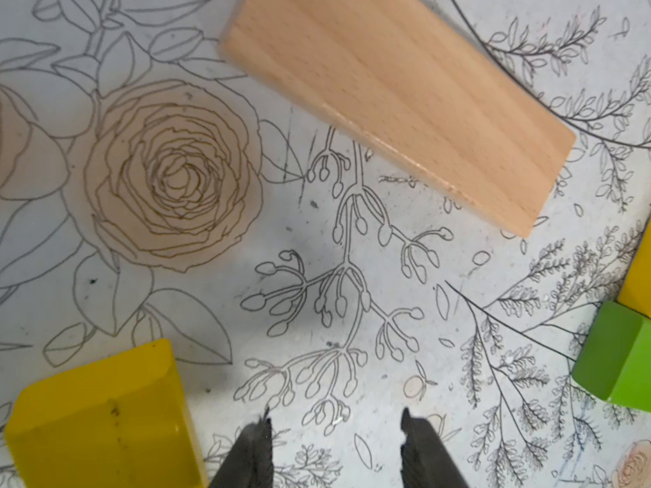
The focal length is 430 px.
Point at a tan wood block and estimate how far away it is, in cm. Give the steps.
Position in the image: (337, 37)
Opposite edges: (363, 142), (440, 18)
Size in pixels = √((440 - 363)² + (142 - 18)²) = 146 px
Physical size ≈ 3.0 cm
Depth = focal length · physical size / size in pixels = 430 · 3.0 / 146 = 8.8 cm
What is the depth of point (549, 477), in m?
0.17
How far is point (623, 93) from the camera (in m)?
0.14
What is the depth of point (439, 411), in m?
0.14
